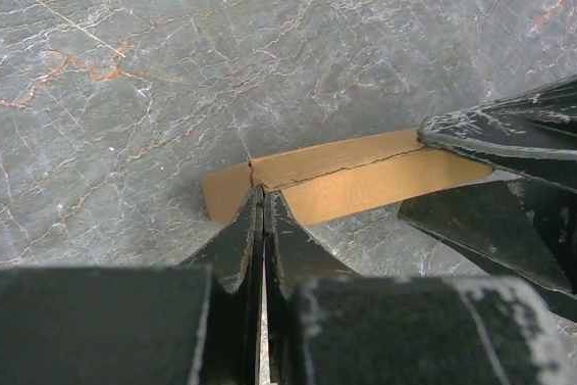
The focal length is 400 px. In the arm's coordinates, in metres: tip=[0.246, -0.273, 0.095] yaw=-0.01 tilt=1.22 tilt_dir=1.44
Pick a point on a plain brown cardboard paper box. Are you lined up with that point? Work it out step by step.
Plain brown cardboard paper box: at (328, 182)
Going straight down, the gripper lands at: (217, 230)
Gap right in the image ~ 0.021 m
Gap up in the image ~ 0.006 m
Image right, in the arm's axes = (cos(yaw), sin(yaw)) = (cos(-0.01), sin(-0.01)) = (1.000, -0.010)
Image up, in the arm's axes = (-sin(yaw), cos(yaw)) = (0.010, 1.000)
Move = gap right * image right + gap up * image up = 0.021 * (1.000, -0.010) + 0.006 * (0.010, 1.000) = (0.021, 0.006) m
Target = tip + move = (0.246, -0.273) + (0.021, 0.006) = (0.267, -0.267) m
Length of the move = sqrt(0.021**2 + 0.006**2) = 0.022 m
Lined up (within 0.02 m)? 0.022 >= 0.02, so no
